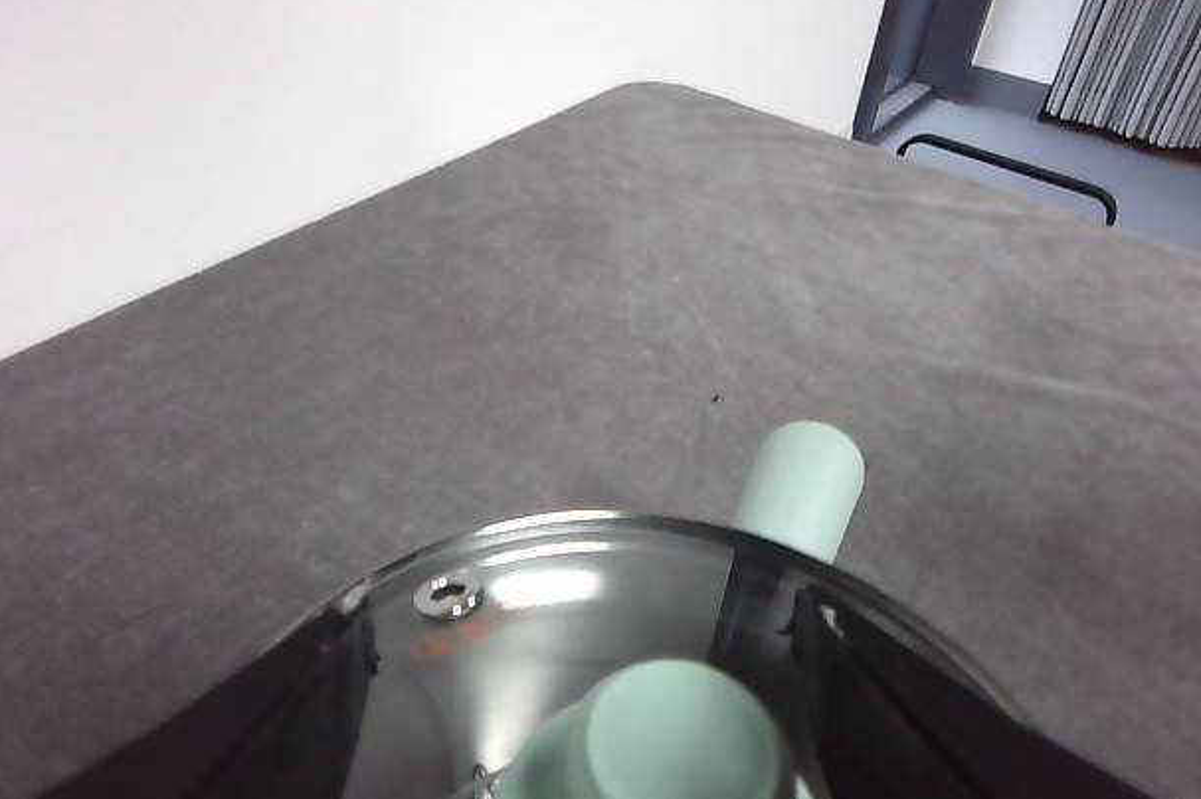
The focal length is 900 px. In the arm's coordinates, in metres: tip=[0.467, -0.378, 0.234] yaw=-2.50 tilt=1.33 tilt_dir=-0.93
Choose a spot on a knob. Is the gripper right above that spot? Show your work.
Knob: pixel (657, 778)
Where the gripper would land: (588, 676)
Offset right in the picture ≈ 0.008 m
Offset up in the picture ≈ -0.019 m
Picture right, in the arm's axes = (cos(yaw), sin(yaw)) = (cos(-2.50), sin(-2.50)) = (-0.801, -0.598)
Picture up, in the arm's axes = (-sin(yaw), cos(yaw)) = (0.598, -0.801)
Move = offset right × picture right + offset up × picture up = 0.008 × (-0.801, -0.598) + (-0.019) × (0.598, -0.801) = (-0.018, 0.010) m
New position = tip + move = (0.467, -0.378) + (-0.018, 0.010) = (0.449, -0.368) m
Length of the move = √((-0.018)² + 0.010²) = 0.021 m
Lined up (within 0.02 m)? 0.021 ≥ 0.02, so no
